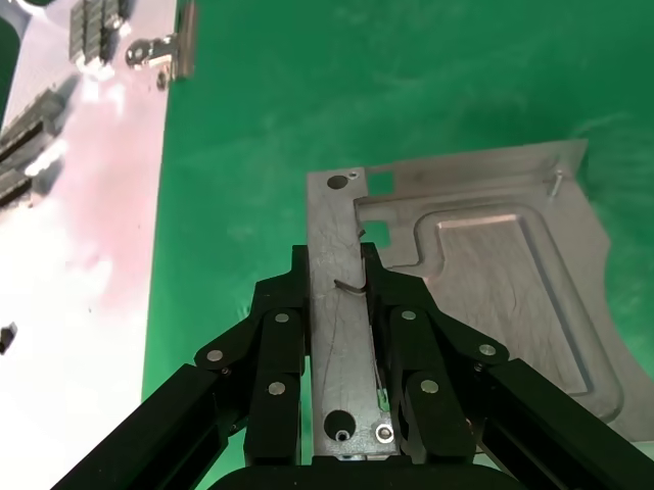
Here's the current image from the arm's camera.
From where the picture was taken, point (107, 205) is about 48.8cm away.
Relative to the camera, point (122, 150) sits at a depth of 50.8cm.
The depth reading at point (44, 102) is 58.8cm.
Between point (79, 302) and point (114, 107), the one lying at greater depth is point (114, 107).
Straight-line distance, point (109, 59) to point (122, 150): 16.4cm.
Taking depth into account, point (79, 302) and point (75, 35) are 40.7cm apart.
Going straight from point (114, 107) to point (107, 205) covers 13.9cm.
